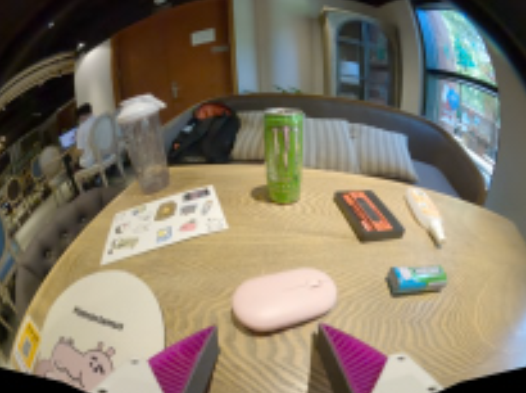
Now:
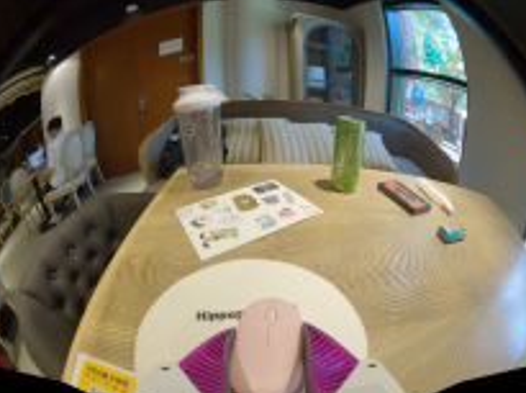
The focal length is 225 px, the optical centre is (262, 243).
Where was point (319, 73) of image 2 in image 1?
[353, 68]
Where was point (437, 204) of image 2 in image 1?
[424, 227]
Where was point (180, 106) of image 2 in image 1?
[120, 118]
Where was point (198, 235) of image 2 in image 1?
[112, 241]
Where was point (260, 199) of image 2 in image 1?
[180, 207]
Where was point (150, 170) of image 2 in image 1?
hidden
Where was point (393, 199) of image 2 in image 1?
[346, 216]
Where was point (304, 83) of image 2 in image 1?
[336, 78]
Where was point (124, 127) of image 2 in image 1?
hidden
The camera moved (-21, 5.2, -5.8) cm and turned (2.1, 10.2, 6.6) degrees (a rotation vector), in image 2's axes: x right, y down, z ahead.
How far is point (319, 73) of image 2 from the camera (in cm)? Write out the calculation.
Match in image 1: (353, 68)
Lens distortion: too large to triangulate
Estimated depth ~ 188.0 cm
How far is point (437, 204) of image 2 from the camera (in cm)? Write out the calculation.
Match in image 1: (424, 227)
Lens distortion: too large to triangulate
Estimated depth ~ 40.7 cm
